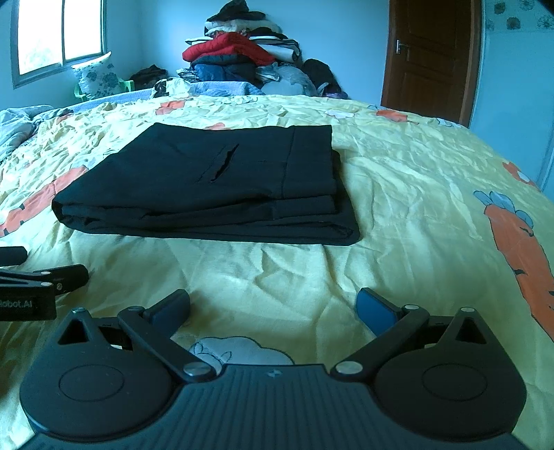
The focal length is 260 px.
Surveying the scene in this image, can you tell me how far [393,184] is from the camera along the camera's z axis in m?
0.259

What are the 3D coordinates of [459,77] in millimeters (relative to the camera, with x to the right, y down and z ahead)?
(1721, -1461, 1639)

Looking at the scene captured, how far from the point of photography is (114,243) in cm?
18.7

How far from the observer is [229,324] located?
0.446ft

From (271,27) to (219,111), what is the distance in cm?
198.6

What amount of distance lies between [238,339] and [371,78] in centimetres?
255.5

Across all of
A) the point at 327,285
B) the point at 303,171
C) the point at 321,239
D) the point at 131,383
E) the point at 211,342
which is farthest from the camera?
the point at 303,171

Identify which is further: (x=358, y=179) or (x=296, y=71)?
(x=296, y=71)

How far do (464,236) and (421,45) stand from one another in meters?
2.477

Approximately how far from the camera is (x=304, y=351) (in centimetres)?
12.3

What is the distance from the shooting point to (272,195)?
7.58 inches

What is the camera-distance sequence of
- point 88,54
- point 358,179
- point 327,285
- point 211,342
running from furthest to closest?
point 88,54
point 358,179
point 327,285
point 211,342

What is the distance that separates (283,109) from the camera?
1.728ft

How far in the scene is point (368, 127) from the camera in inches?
17.09

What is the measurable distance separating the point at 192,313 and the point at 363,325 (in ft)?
0.323

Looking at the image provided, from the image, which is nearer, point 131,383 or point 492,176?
point 131,383

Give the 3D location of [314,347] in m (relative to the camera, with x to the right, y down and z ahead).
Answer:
(0.020, 0.059, 0.125)

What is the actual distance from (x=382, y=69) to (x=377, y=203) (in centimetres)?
241.7

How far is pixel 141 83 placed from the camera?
6.835 ft

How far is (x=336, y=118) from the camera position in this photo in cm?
47.1

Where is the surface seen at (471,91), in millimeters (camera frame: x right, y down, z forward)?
(1080, -787, 962)

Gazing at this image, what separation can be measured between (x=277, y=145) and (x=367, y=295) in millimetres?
184

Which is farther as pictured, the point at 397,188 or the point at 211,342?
the point at 397,188
